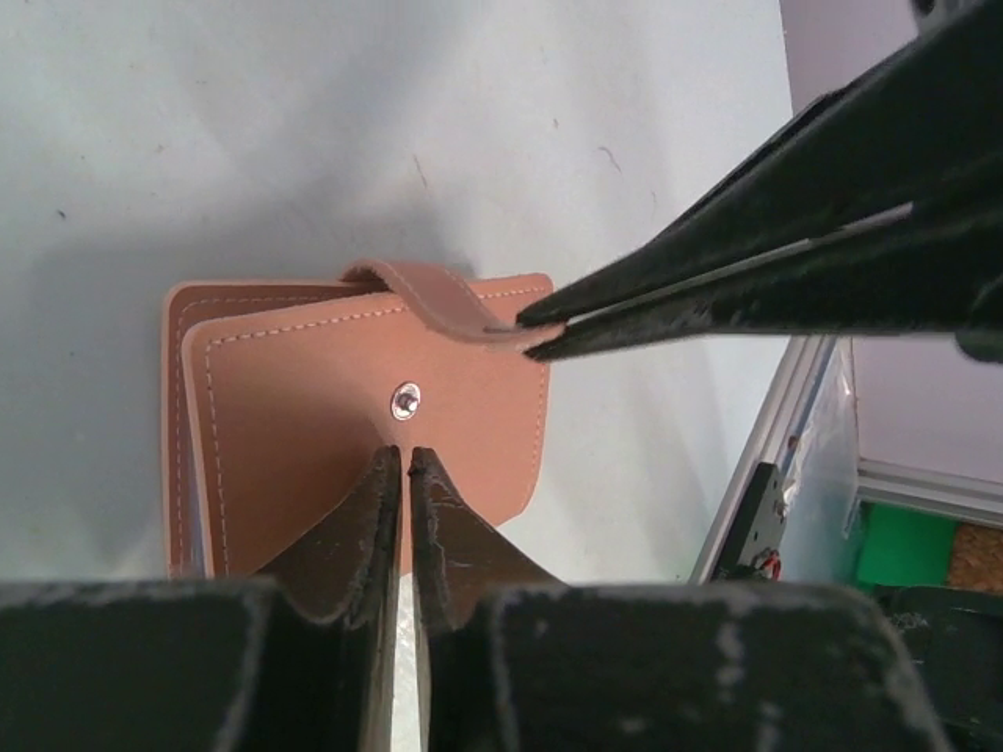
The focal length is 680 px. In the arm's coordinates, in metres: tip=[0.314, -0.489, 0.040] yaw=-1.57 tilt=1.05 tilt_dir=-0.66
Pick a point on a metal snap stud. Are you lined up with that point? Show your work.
Metal snap stud: at (405, 403)
Spot straight below the gripper: (327, 440)
Offset right in the image ≈ 0.002 m
Offset up in the image ≈ 0.012 m
Image right, in the arm's axes = (cos(yaw), sin(yaw)) = (cos(-1.57), sin(-1.57)) = (0.001, -1.000)
Image up, in the arm's axes = (-sin(yaw), cos(yaw)) = (1.000, 0.001)
Move = offset right * image right + offset up * image up = 0.002 * (0.001, -1.000) + 0.012 * (1.000, 0.001) = (0.012, -0.002) m
Goal = tip + move = (0.314, -0.489) + (0.012, -0.002) = (0.326, -0.491) m
Distance to move = sqrt(0.012^2 + (-0.002)^2) = 0.012 m
Lined up (within 0.02 m)? 0.012 < 0.02, so yes
